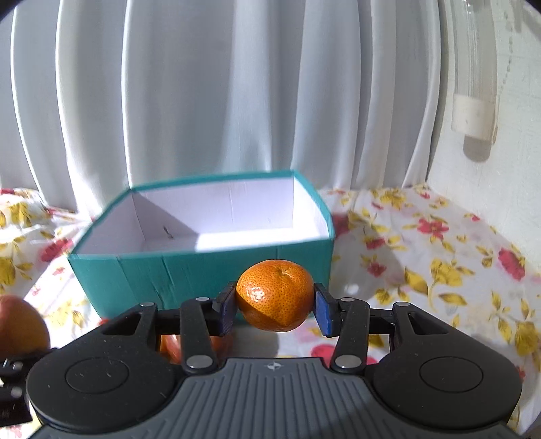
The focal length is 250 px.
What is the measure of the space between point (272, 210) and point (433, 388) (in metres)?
0.394

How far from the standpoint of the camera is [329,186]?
578mm

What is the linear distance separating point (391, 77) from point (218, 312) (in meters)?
0.566

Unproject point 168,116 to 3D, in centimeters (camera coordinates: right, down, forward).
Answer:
(-20.0, -21.2, 42.1)

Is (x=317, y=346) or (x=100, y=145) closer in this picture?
(x=317, y=346)

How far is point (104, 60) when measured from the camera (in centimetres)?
32.5

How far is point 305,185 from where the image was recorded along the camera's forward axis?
35.1 cm

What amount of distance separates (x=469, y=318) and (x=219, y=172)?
1.702 feet

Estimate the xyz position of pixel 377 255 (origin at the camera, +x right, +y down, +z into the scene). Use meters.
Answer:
(0.162, 0.043, 0.368)

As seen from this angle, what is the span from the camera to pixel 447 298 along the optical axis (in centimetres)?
27.7

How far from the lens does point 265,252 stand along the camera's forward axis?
0.220m

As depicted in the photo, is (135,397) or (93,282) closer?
(135,397)

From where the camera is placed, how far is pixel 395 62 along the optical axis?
0.414 meters

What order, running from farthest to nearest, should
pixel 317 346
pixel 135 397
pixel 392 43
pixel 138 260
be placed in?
pixel 392 43 > pixel 317 346 > pixel 138 260 > pixel 135 397

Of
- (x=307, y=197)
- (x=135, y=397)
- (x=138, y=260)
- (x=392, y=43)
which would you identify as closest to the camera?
(x=135, y=397)

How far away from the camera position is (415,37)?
1.281 feet

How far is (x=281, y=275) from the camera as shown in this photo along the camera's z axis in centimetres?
12.5

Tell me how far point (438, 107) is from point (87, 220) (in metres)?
0.902

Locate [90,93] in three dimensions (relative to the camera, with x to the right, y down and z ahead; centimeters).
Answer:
(-36.0, -26.5, 34.7)

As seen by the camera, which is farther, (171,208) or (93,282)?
(171,208)

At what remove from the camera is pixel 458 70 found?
1.055ft

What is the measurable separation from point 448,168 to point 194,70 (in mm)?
617

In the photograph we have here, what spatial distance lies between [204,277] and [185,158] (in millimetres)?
336
